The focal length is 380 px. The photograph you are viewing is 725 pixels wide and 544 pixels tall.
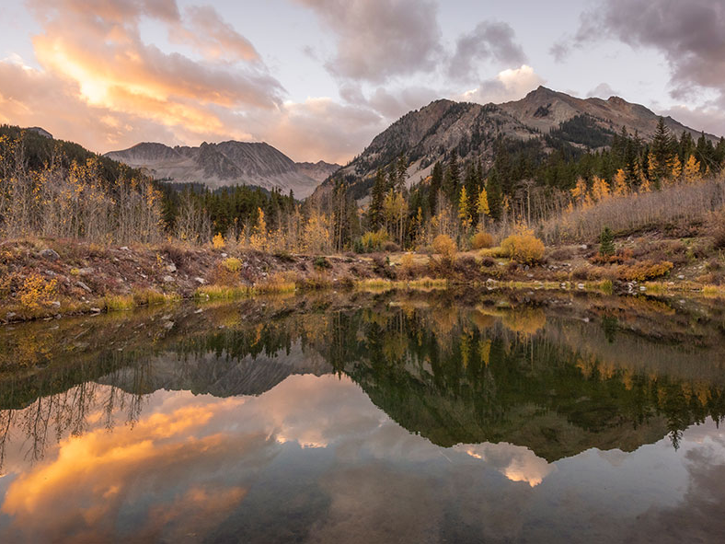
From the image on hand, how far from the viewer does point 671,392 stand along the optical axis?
257 inches

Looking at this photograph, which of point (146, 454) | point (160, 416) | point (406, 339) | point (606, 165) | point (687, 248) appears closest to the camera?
point (146, 454)

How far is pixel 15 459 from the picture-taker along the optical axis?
4.13 metres

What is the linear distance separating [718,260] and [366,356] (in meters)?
35.3

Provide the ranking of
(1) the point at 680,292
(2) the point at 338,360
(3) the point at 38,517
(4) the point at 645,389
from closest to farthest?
(3) the point at 38,517
(4) the point at 645,389
(2) the point at 338,360
(1) the point at 680,292

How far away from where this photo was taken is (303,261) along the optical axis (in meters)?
37.0

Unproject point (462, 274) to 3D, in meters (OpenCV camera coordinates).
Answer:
(10.62, 0.31, 40.78)

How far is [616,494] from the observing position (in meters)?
3.48

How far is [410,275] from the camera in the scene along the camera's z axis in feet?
136

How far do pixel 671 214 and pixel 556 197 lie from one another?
25475 mm

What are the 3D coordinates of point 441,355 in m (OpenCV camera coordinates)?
(1.95, 2.08, 9.49)

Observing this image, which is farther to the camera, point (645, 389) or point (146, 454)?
point (645, 389)

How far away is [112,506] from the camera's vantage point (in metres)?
3.22

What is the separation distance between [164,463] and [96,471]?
2.06 feet

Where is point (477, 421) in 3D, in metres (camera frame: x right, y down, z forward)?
(1.61, 2.09, 5.36)

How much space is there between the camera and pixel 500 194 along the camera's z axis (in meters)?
73.0

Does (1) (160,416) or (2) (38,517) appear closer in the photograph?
(2) (38,517)

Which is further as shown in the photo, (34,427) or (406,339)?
(406,339)

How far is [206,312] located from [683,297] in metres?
29.3

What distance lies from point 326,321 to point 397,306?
6.42m

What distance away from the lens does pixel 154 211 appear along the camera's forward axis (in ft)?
147

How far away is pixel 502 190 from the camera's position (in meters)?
77.5

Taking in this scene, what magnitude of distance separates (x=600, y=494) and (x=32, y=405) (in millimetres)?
7636
